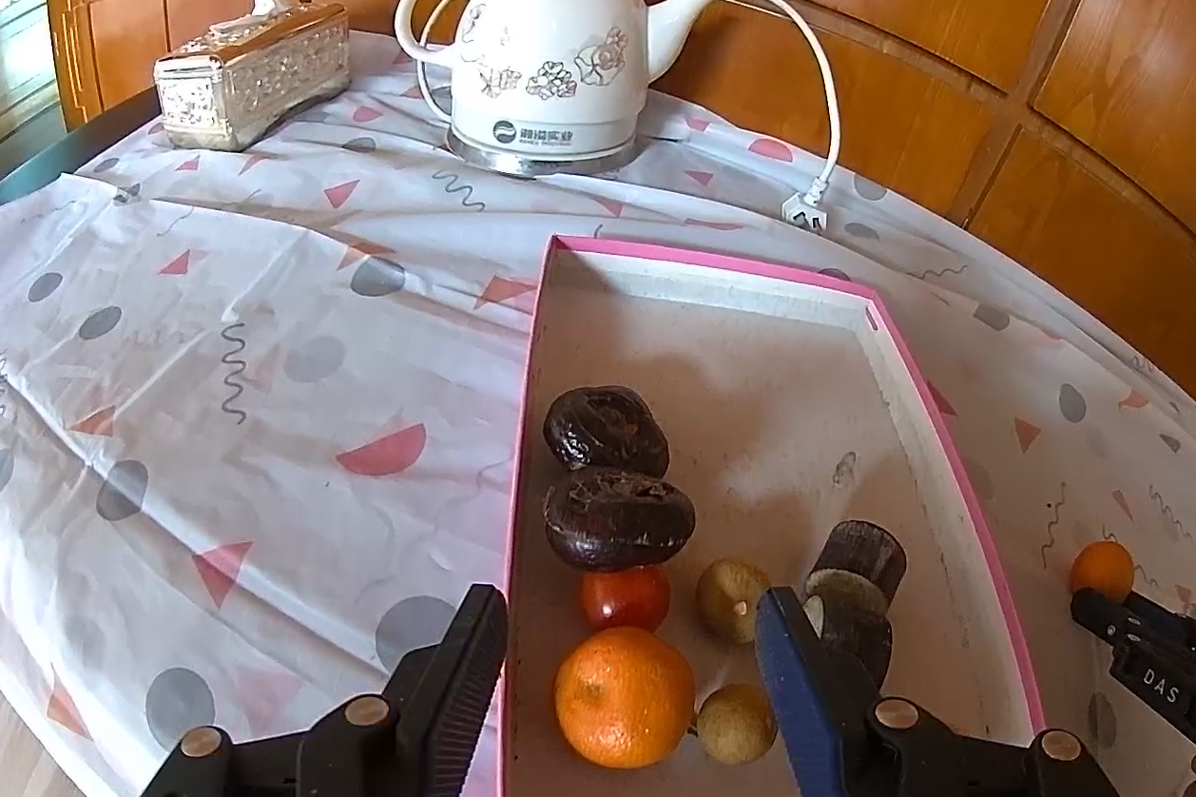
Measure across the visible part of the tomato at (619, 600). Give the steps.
Real span ≈ 2.7 cm
Edge pixels: (580, 605), (668, 596)
Apparent span = sqrt((668 - 580)^2 + (605 - 596)^2) = 88 px
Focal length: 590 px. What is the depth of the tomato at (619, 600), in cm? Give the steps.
Depth = focal length * real span / apparent span = 590 * 2.7 / 88 = 18.1 cm
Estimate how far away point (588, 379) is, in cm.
25.6
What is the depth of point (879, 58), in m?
0.368
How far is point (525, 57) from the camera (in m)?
0.315
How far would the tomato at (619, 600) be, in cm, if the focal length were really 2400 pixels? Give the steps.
Depth = focal length * real span / apparent span = 2400 * 2.7 / 88 = 73.6 cm
